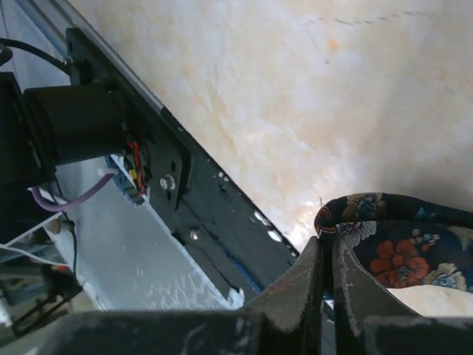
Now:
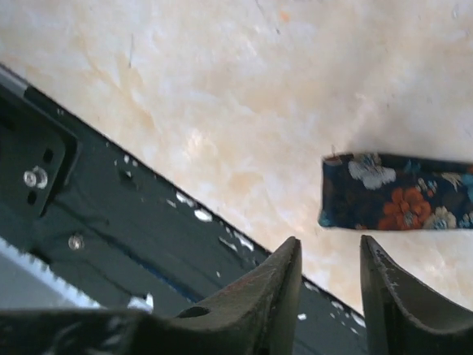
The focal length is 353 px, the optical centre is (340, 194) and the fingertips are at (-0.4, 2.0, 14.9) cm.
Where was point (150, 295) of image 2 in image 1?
[242, 289]
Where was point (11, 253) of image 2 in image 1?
[167, 230]
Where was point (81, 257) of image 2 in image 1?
[199, 245]
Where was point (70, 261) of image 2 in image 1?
[194, 246]
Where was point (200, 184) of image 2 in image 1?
[271, 207]
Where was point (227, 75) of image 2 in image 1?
[285, 107]
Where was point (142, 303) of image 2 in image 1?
[237, 293]
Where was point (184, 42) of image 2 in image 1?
[250, 73]
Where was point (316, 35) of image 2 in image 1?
[365, 64]
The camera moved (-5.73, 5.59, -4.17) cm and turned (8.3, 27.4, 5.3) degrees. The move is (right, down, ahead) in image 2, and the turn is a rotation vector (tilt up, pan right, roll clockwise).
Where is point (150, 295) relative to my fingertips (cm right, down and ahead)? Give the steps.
Same point in image 1: (242, 289)
Lens distortion: small
Without the rotation = (242, 289) rotated by (-8.3, -27.4, -5.3) degrees = (13, 411)
Disparity in x = 13 - 150 = -137 px
Pixels from centre = 13 - 340 = -327 px
Depth = (focal length * move right - pixels from centre * move ahead) / disparity = (353 * (-5.73) - (-327) * (-4.17)) / (-137) = (-2022.69 - 1363.59) / (-137) = -3386.28 / (-137) = 24.7 cm
Right of the camera = (x - centre x) * depth / focal length = (150 - 340) * 24.7 / 353 = -13.3 cm
Down from the camera = (y - centre y) * depth / focal length = (295 - 194) * 24.7 / 353 = 7.1 cm
Offset = (right, down, depth) - fingertips = (-13.3, 7.1, 24.7) - (-0.4, 2.0, 14.9) = (-12.9, 5.1, 9.8) cm
Would closing now pinch that exact spot? no
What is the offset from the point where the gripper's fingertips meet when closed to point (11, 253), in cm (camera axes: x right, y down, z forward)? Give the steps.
Same point in image 1: (167, 230)
Lens distortion: small
Without the rotation = (167, 230) rotated by (-8.3, -27.4, -5.3) degrees = (-142, 353)
Disparity in x = -142 - 11 = -153 px
Pixels from centre = -142 - 340 = -482 px
Depth = (focal length * move right - pixels from centre * move ahead) / disparity = (353 * (-5.73) - (-482) * (-4.17)) / (-153) = (-2022.69 - 2009.94) / (-153) = -4032.63 / (-153) = 26.4 cm
Right of the camera ≈ -25.0 cm
Down from the camera ≈ 4.4 cm
Offset = (right, down, depth) - fingertips = (-25.0, 4.4, 26.4) - (-0.4, 2.0, 14.9) = (-24.6, 2.4, 11.5) cm
Would closing now pinch that exact spot? no
